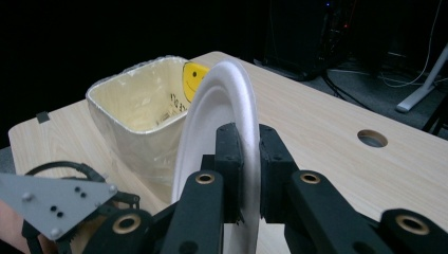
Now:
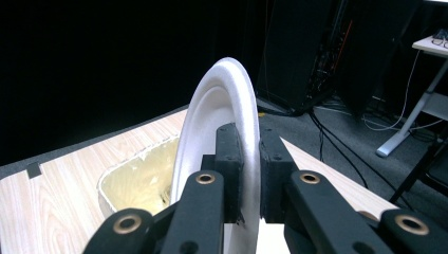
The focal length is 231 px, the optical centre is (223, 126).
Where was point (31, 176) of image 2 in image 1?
[40, 121]
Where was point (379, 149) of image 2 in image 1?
[400, 105]
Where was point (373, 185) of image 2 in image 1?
hidden
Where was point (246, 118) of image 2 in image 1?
moved
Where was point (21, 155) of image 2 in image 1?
hidden
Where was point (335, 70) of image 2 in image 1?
[348, 29]
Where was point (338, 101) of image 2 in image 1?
[354, 62]
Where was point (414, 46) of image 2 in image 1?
out of view
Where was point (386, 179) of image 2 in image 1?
hidden
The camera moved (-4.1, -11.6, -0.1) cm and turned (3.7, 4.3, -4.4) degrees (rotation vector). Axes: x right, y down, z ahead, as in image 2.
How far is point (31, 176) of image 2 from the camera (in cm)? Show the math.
In image 1: (40, 121)
Lens distortion: small
Corrected for the turn = (40, 121) rotated by (-3.7, -4.3, 4.4) degrees = (11, 120)
Disparity in y = 120 - 176 = -56 px
Pixels from centre = 120 - 126 = -6 px
Depth = (focal length · move down - pixels from centre · move ahead) / disparity = (231 · (-11.6) - (-6) · (-0.1)) / (-56) = (-2679.6 - 0.6) / (-56) = -2680.2 / (-56) = 47.9 cm
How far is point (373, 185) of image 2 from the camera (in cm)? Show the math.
In image 1: hidden, so can't triangulate
Depth by eye ≈ 136.8 cm
